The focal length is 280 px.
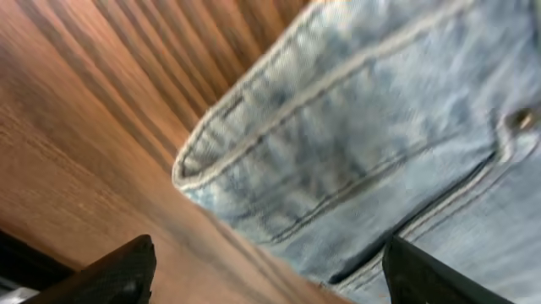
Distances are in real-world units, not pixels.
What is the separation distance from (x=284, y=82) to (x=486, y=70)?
6.5 cm

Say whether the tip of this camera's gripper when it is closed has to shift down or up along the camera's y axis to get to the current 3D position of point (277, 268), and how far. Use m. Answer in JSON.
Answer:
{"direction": "down", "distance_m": 0.034}

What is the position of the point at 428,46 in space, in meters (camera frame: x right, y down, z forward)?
(0.048, -0.032, 0.082)

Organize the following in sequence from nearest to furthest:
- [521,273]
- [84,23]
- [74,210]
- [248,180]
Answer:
[84,23]
[248,180]
[74,210]
[521,273]

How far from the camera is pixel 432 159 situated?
0.349 feet

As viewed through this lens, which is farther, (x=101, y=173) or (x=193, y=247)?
(x=193, y=247)

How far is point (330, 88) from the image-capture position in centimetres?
8.9

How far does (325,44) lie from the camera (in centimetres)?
8.3

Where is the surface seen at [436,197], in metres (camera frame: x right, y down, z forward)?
(0.073, 0.020, 0.120)

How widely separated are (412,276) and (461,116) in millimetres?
59

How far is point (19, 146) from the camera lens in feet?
0.364

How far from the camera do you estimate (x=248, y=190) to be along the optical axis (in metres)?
0.111

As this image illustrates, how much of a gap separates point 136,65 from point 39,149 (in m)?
0.062

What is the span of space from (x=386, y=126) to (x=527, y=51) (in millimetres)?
46

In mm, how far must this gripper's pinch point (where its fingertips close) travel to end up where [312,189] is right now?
32

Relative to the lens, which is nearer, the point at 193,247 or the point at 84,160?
the point at 84,160

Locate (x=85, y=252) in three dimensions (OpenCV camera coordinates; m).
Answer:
(-0.107, 0.057, 0.156)

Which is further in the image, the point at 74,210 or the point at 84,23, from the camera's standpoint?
the point at 74,210

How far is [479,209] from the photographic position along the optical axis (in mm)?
126

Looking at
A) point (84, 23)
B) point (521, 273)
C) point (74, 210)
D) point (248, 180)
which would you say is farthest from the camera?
point (521, 273)

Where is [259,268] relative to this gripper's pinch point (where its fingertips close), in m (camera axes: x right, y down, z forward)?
(-0.007, 0.035, 0.067)

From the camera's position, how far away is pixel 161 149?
11.1 centimetres

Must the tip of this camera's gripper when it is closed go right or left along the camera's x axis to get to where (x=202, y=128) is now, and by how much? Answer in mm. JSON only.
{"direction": "left", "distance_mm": 24}

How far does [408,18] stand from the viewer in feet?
0.258

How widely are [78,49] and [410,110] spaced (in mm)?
111

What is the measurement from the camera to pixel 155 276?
0.560 feet

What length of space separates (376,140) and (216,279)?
13.2 centimetres
